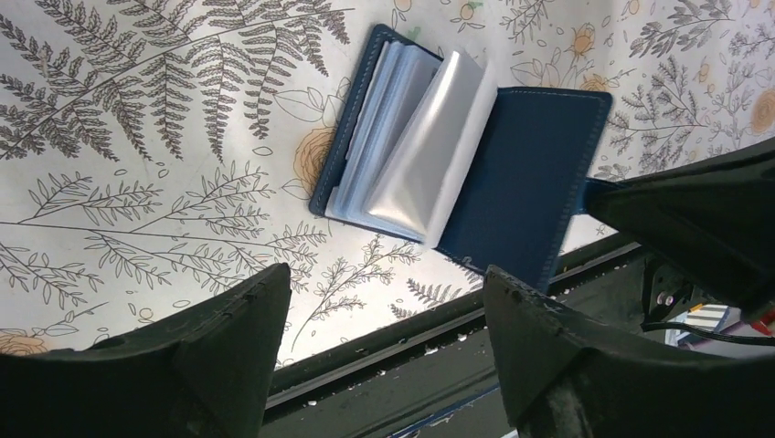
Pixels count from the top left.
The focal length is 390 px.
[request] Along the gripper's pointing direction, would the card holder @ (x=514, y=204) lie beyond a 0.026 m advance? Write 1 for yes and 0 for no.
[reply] 1
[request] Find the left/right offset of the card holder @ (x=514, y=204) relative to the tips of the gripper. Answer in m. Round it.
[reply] right: 0.07 m
